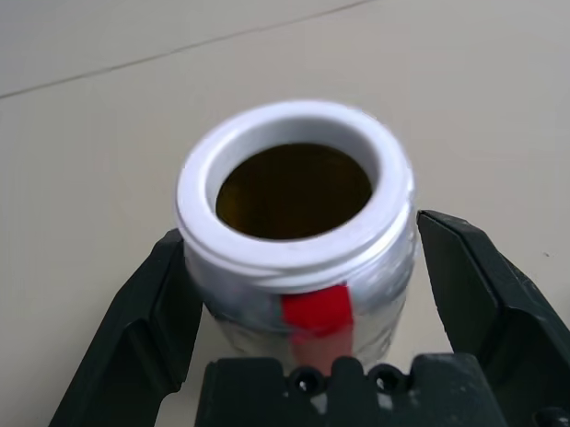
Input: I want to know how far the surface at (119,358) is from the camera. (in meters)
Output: 0.072 m
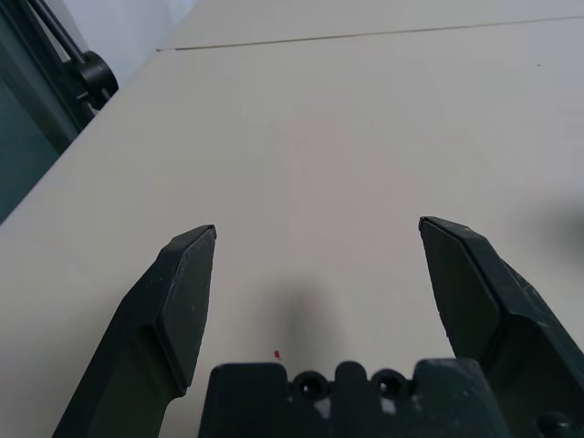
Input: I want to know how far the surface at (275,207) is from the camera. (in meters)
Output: 0.233 m
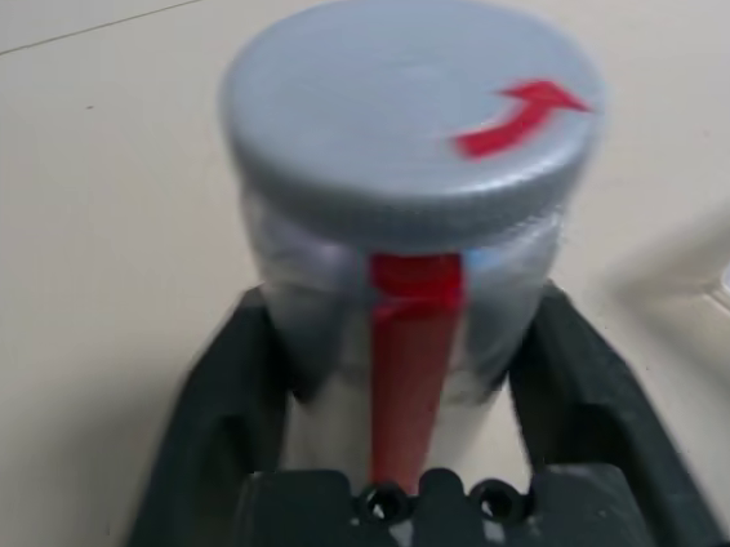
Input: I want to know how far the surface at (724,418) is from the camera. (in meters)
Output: 0.155 m
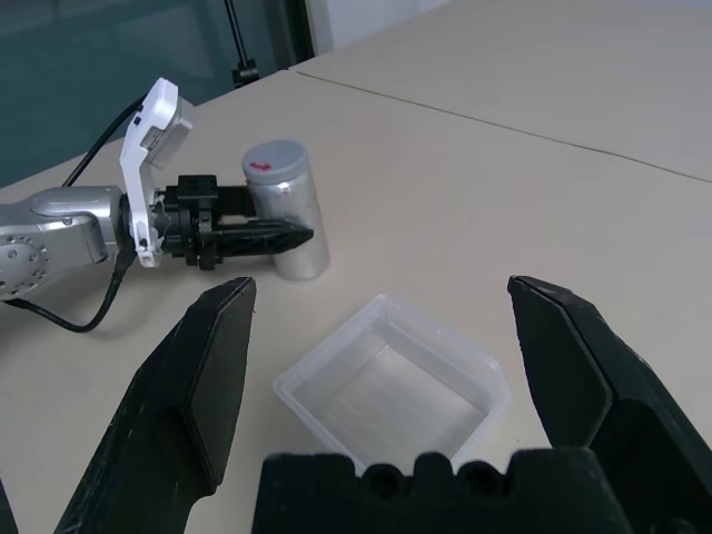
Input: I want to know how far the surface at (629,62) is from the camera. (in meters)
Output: 0.661 m
